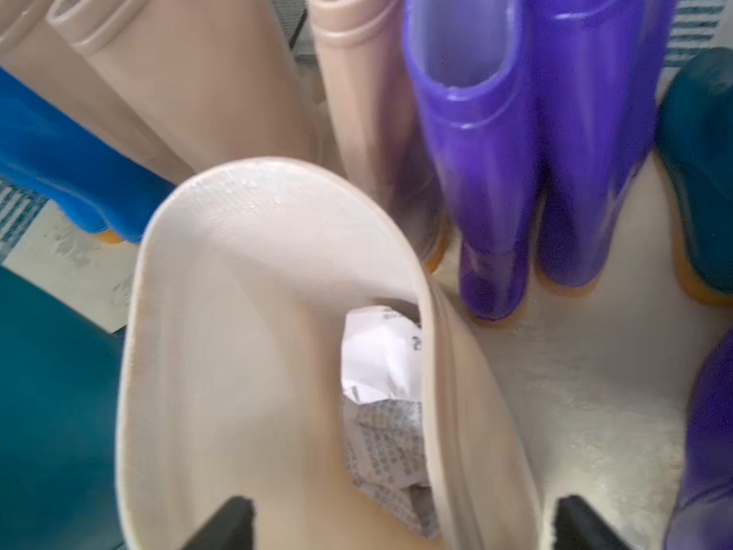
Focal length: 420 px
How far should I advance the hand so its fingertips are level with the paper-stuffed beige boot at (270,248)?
Approx. 11.8 cm.
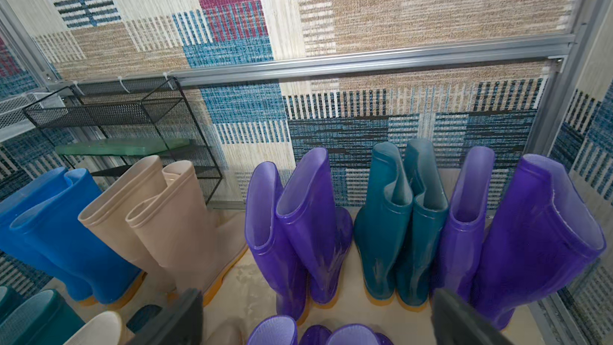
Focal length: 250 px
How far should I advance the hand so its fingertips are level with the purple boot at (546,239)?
Approx. 17.5 cm.
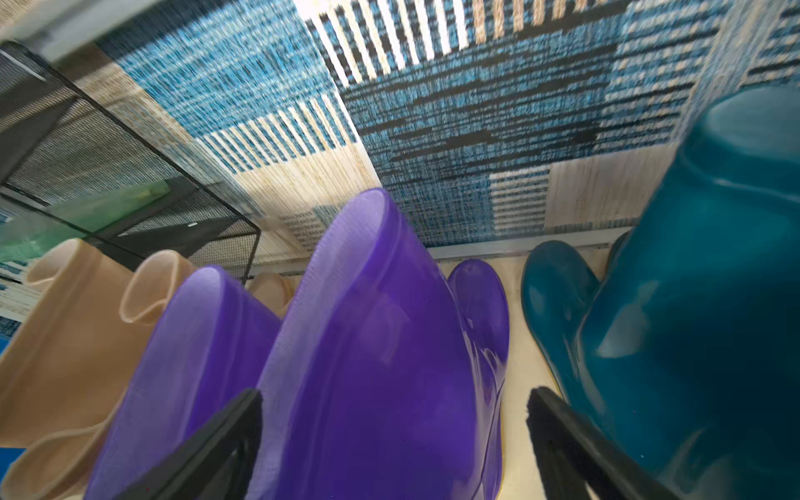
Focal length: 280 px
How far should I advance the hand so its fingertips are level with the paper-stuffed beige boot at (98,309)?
Approx. 12.8 cm.
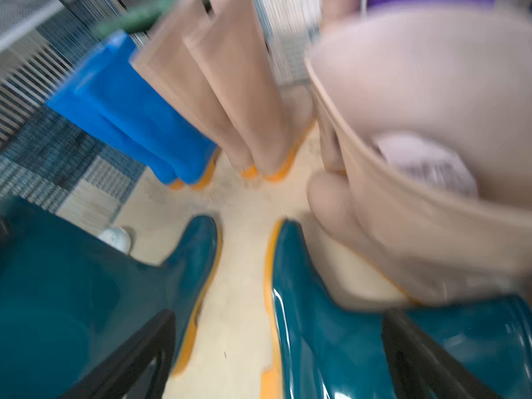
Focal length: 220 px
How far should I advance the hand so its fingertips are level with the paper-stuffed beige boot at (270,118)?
Approx. 32.9 cm.
